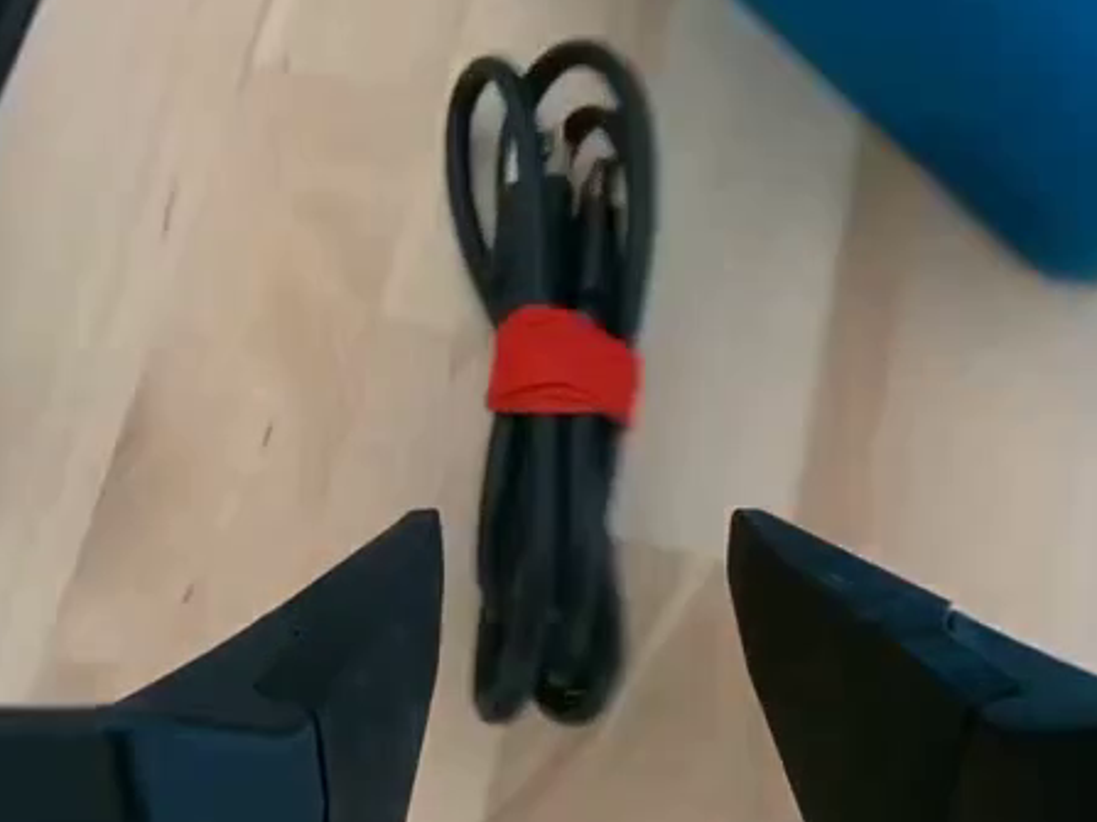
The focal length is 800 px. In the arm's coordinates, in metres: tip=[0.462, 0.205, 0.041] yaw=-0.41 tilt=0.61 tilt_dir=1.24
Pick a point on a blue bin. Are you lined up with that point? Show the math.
Blue bin: pixel (1063, 79)
Going straight down, the gripper lands at: (593, 550)
Offset right in the image: about 0.075 m
Offset up in the image: about 0.072 m
Image right, in the arm's axes = (cos(yaw), sin(yaw)) = (cos(-0.41), sin(-0.41)) = (0.917, -0.399)
Image up, in the arm's axes = (-sin(yaw), cos(yaw)) = (0.399, 0.917)
Move = offset right * image right + offset up * image up = 0.075 * (0.917, -0.399) + 0.072 * (0.399, 0.917) = (0.098, 0.036) m
Goal = tip + move = (0.462, 0.205) + (0.098, 0.036) = (0.560, 0.241) m
Distance to move = sqrt(0.098^2 + 0.036^2) = 0.104 m
Lined up (within 0.02 m)? 0.104 >= 0.02, so no
